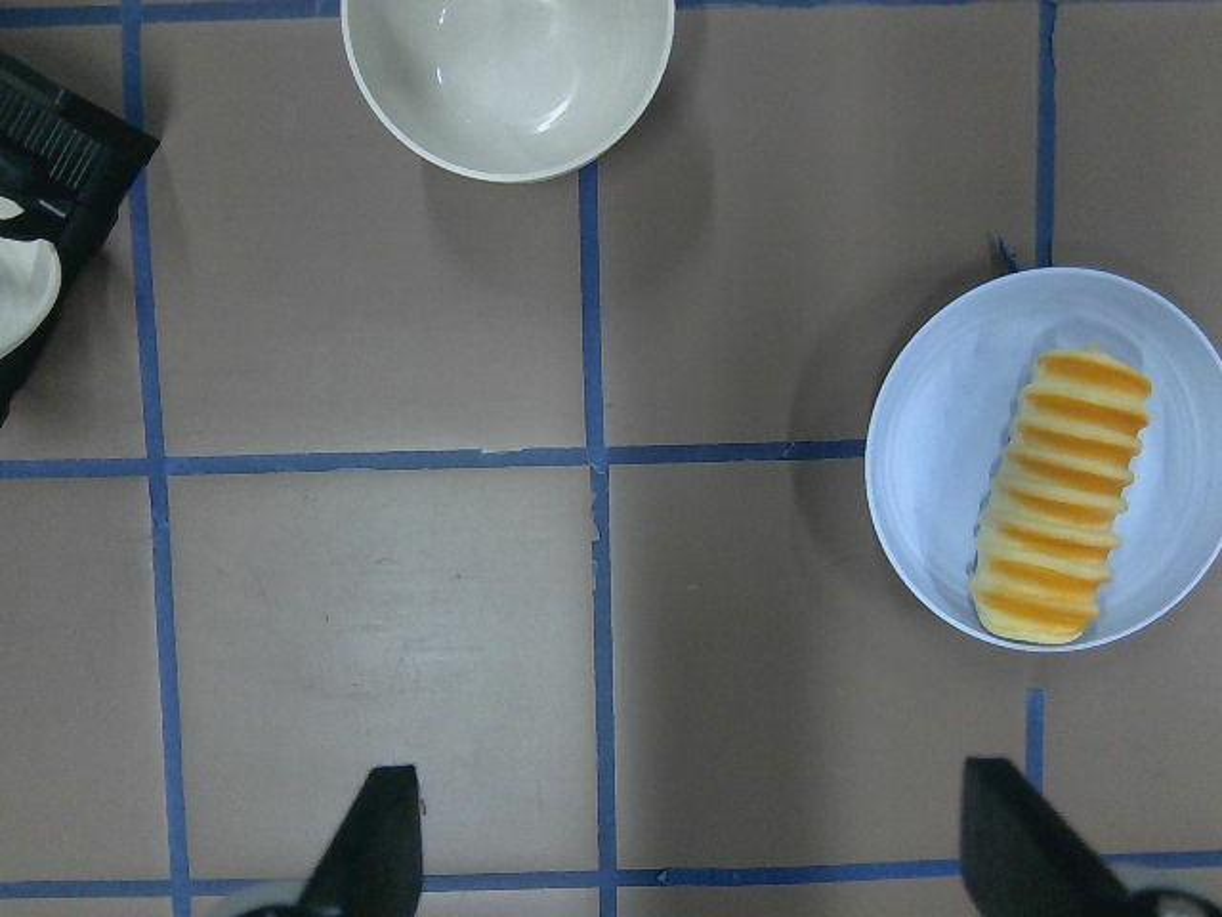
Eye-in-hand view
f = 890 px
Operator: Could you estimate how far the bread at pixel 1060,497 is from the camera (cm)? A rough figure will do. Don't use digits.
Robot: forty-four centimetres
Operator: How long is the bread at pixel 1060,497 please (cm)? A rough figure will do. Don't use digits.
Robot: fifteen centimetres
